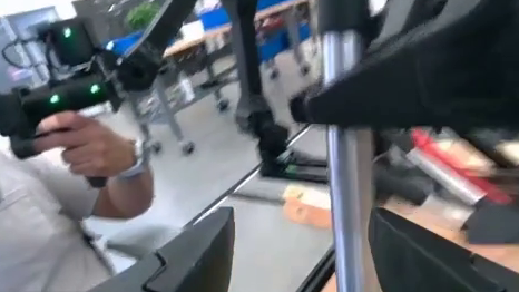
Do you know how far the fingertips are from the steel shaft at (345, 186)? (Unit: millimetres)
Answer:
approximately 28 millimetres
